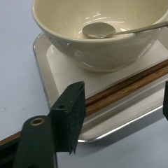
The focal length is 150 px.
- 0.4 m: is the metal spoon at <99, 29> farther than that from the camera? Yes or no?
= No.
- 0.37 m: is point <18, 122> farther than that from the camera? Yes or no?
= No.
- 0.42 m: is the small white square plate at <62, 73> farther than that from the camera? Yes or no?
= No.
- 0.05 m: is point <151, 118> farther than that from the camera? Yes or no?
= Yes.
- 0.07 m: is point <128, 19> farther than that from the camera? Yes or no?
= Yes.
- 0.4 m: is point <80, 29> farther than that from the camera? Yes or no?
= No.
